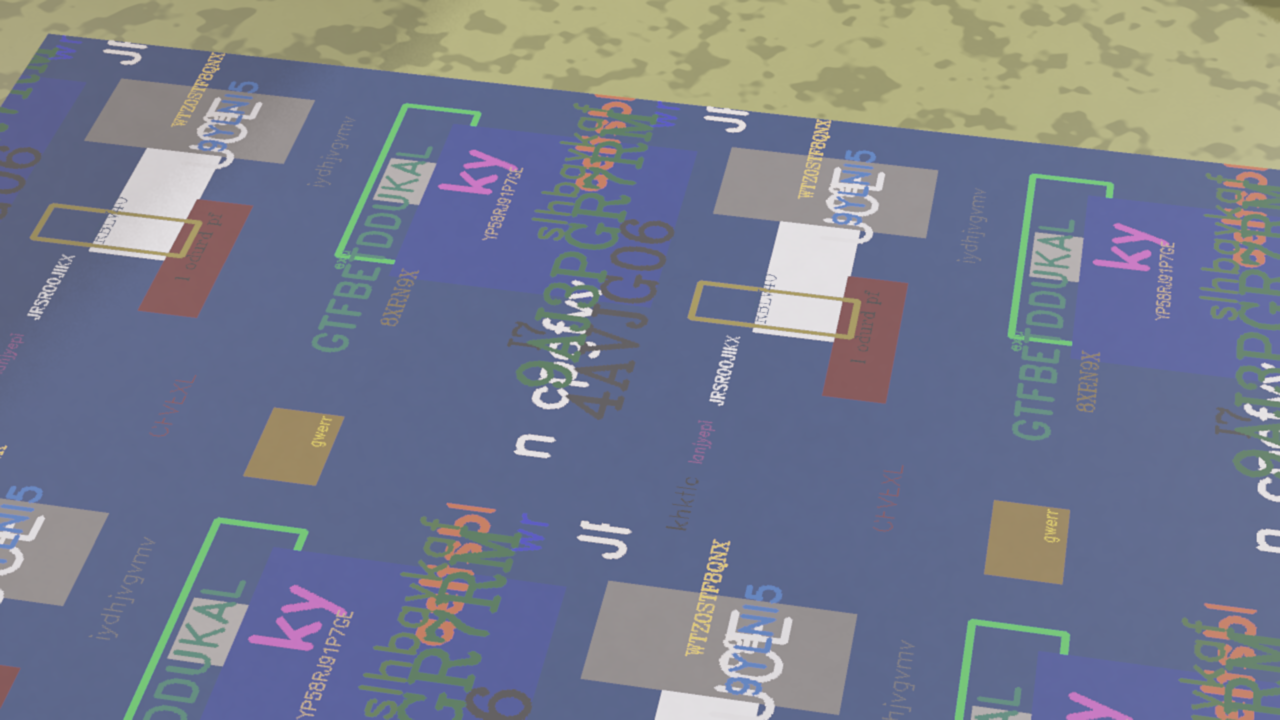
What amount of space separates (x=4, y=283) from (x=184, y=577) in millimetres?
64

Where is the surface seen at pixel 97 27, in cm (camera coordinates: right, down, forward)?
(-8.7, -5.3, 45.0)

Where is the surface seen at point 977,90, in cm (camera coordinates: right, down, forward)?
(5.3, -4.2, 43.7)

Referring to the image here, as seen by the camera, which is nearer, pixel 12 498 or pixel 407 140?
pixel 12 498

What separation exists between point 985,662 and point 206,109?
150mm

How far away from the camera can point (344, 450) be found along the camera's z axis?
1.130 ft

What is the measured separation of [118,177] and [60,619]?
88mm

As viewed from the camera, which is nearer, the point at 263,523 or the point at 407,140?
the point at 263,523

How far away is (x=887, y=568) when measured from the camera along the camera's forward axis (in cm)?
32.9

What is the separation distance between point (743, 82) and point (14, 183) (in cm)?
11.6

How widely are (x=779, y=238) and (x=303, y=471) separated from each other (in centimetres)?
7.7

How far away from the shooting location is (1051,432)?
1.142 ft

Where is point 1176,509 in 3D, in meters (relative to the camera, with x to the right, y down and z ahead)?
(0.065, 0.018, 0.337)

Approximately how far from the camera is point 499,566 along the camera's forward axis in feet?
1.08

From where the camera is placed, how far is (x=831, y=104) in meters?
0.43

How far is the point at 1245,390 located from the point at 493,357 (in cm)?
9.6

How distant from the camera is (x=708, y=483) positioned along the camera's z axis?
0.34 metres

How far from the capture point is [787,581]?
0.33m

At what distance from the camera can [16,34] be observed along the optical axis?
448 mm

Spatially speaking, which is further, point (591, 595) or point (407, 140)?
point (407, 140)

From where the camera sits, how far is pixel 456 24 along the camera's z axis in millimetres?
451
